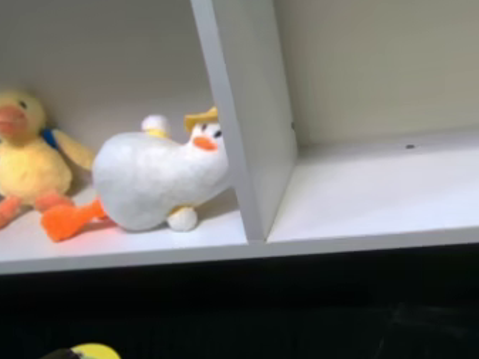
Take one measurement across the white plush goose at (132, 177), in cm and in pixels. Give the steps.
Actual size ≈ 7.5 cm
Edges: (127, 134), (140, 231)
Size in pixels = √((140 − 127)² + (231 − 134)²) = 98 px
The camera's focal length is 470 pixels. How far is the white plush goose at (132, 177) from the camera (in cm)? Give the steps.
Depth = focal length × actual size / size in pixels = 470 × 7.5 / 98 = 36.0 cm
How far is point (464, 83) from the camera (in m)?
0.46
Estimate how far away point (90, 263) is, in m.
0.35
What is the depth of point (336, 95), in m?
0.48
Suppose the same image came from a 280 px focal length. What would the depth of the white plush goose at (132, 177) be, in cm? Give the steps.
Depth = focal length × actual size / size in pixels = 280 × 7.5 / 98 = 21.4 cm
